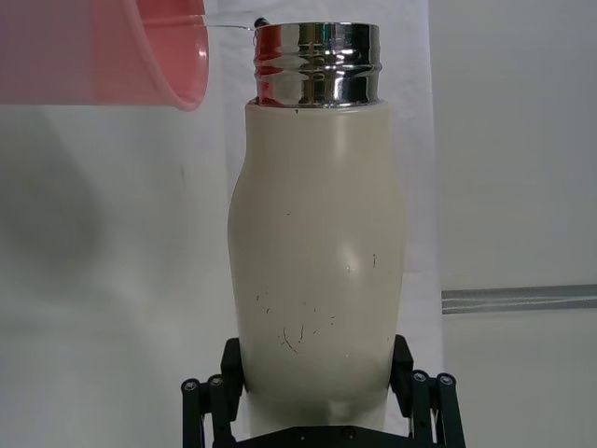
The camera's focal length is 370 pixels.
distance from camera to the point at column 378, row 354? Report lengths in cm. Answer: 14.4 cm.
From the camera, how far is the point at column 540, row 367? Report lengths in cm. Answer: 72.1 cm.
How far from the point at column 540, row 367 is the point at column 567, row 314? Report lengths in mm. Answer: 118 mm.
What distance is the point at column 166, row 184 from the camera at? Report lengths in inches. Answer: 12.2 in.
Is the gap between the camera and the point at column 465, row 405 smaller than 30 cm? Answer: No.
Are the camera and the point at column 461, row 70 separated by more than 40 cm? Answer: Yes.
